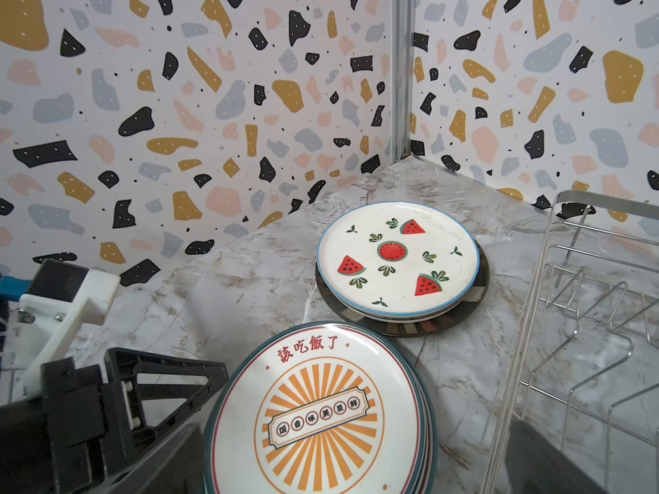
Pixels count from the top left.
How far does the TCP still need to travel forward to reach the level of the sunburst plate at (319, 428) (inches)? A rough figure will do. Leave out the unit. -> 5
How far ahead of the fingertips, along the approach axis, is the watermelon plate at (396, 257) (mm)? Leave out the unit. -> 302
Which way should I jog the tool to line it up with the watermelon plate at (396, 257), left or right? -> right
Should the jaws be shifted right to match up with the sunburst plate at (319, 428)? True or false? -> false
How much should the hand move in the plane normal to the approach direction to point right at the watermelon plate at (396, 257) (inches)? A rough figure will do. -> right 2, then down 3
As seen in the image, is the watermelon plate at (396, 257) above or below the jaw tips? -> above
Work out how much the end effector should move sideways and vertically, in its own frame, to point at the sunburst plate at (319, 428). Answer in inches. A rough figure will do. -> left 1, then down 6
